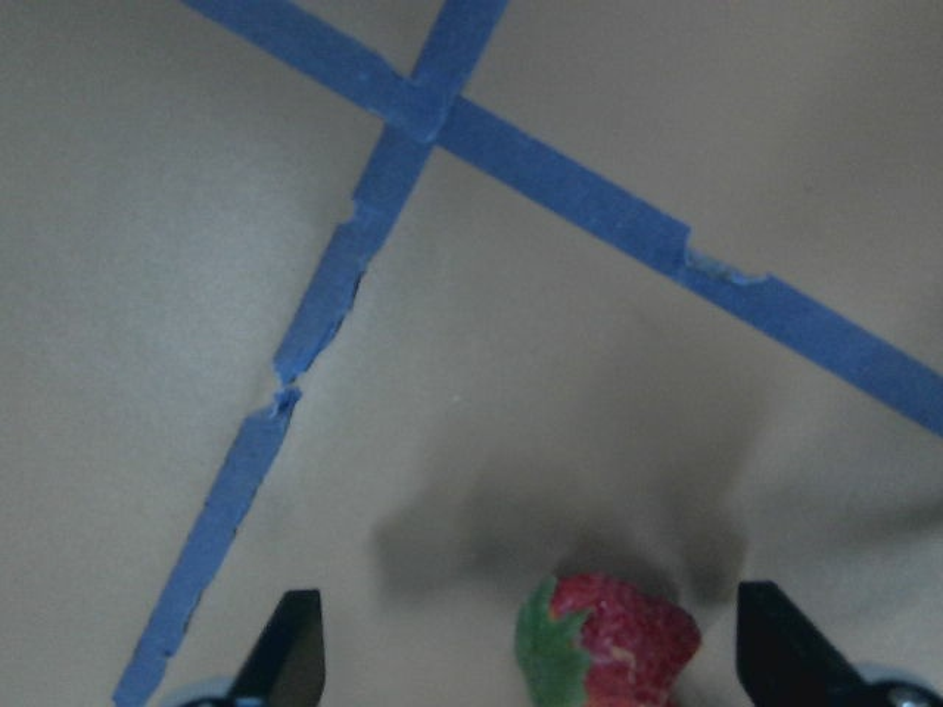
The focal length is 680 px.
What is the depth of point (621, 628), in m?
0.127
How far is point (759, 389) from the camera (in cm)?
13.5
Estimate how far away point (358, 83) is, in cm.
12.8
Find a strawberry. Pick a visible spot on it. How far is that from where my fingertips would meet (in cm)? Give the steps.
Where the fingertips would meet: pixel (525, 602), depth ≈ 16.0 cm
Strawberry: pixel (597, 644), depth ≈ 12.5 cm
Ahead = object depth - fingertip depth = 12.5 - 16.0 = -3.5 cm
Right of the fingertips ≈ 1.0 cm
Down from the fingertips ≈ -0.5 cm
Distance = sqrt(ahead^2 + right^2 + down^2) = sqrt((-3.5)^2 + 1.0^2 + (-0.5)^2) = 3.7 cm
